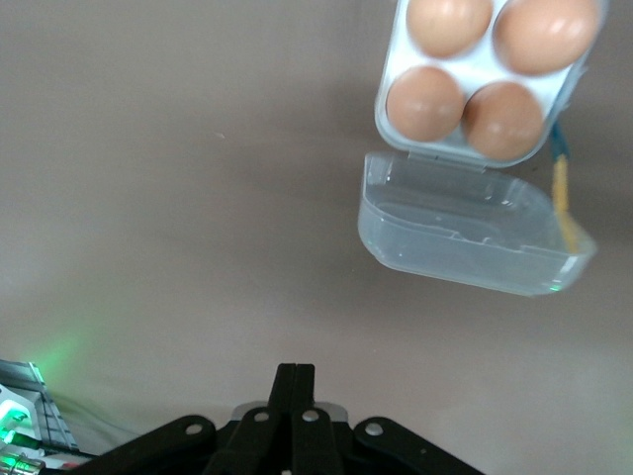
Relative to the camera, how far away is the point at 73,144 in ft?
0.995

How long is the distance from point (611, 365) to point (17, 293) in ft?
1.982

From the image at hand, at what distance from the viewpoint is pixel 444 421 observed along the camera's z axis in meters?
0.432

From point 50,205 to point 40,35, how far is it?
0.143 metres

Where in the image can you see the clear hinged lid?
[473, 231]

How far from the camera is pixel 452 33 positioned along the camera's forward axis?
0.193 meters

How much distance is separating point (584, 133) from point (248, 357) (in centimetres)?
36.3

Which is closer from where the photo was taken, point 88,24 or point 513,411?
point 88,24

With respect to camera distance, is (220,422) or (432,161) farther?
(220,422)

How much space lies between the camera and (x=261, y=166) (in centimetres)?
29.5

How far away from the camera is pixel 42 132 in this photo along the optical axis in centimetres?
30.0

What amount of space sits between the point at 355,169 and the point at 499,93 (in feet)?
0.370

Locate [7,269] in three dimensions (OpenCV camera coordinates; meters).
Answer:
(-0.320, 0.029, 0.390)

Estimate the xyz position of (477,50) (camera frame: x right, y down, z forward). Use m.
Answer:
(0.084, -0.102, 0.203)

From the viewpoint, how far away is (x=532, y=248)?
0.605 feet

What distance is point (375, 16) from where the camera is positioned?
9.12 inches

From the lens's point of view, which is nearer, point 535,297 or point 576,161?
point 576,161

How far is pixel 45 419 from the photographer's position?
1.810 feet
